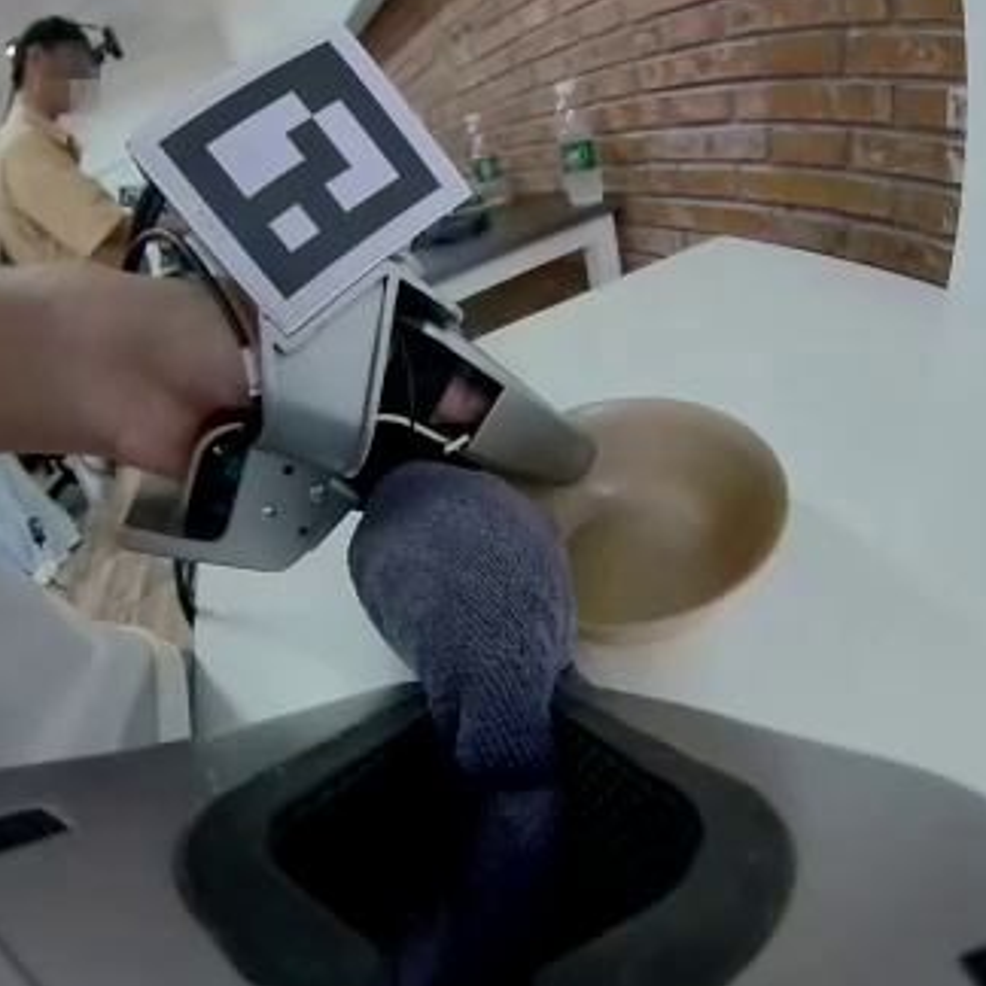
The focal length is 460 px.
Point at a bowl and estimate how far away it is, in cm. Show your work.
Location: (680, 506)
Endpoints: (635, 400), (702, 615)
Span in the image = sqrt((702 - 635)^2 + (615 - 400)^2) = 225 px
True span: about 9.5 cm
Depth = focal length * true span / span in the image = 460 * 9.5 / 225 = 19.4 cm
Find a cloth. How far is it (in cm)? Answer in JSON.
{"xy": [458, 567], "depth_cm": 10.0}
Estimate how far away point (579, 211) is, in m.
0.794
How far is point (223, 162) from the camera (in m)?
0.087
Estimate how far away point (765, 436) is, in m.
0.228
